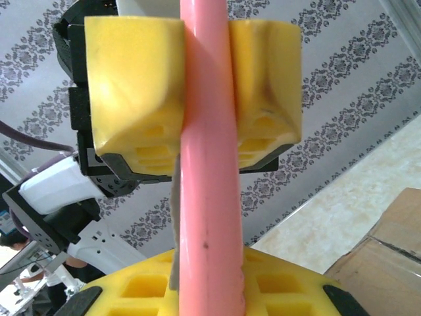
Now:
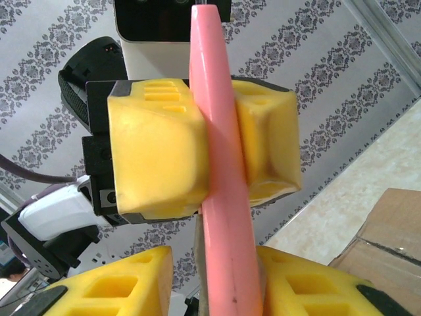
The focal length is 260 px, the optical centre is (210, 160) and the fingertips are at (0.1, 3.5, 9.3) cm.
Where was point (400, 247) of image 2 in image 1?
[417, 251]
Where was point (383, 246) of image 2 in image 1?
[398, 248]
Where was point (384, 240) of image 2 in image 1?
[399, 241]
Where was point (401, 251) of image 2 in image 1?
[417, 254]
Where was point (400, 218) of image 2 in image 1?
[418, 220]
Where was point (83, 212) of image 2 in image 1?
[79, 184]
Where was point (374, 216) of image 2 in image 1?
[389, 215]
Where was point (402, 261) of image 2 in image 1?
[417, 265]
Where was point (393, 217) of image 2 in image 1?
[410, 218]
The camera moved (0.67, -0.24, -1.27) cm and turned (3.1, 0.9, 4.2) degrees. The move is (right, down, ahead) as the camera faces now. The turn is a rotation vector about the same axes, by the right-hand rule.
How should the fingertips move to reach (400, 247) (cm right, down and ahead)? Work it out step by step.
Same point in image 1: (417, 251)
Lens distortion: small
Corrected for the turn = (417, 251) rotated by (-3.1, -0.9, -4.2) degrees = (421, 250)
Parallax in x = 421 − 400 = 21 px
Pixels from centre = 421 − 210 = 211 px
Depth = (focal length × move right − pixels from centre × move ahead) / parallax = (260 × 0.67 − 211 × (-1.27)) / 21 = (174.2 − (-267.97)) / 21 = 442.17 / 21 = 21.1 cm
Right of the camera ≈ 15.7 cm
Down from the camera ≈ 7.1 cm
Offset = (right, down, depth) − fingertips = (15.7, 7.1, 21.1) − (0.1, 3.5, 9.3) = (15.6, 3.6, 11.8) cm
Between the fingers? no
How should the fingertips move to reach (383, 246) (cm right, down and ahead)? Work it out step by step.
Same point in image 1: (398, 248)
Lens distortion: small
Corrected for the turn = (398, 248) rotated by (-3.1, -0.9, -4.2) degrees = (402, 249)
Parallax in x = 402 − 383 = 19 px
Pixels from centre = 402 − 210 = 192 px
Depth = (focal length × move right − pixels from centre × move ahead) / parallax = (260 × 0.67 − 192 × (-1.27)) / 19 = (174.2 − (-243.84)) / 19 = 418.04 / 19 = 22.0 cm
Right of the camera ≈ 14.9 cm
Down from the camera ≈ 7.4 cm
Offset = (right, down, depth) − fingertips = (14.9, 7.4, 22.0) − (0.1, 3.5, 9.3) = (14.8, 3.9, 12.7) cm
Between the fingers? no
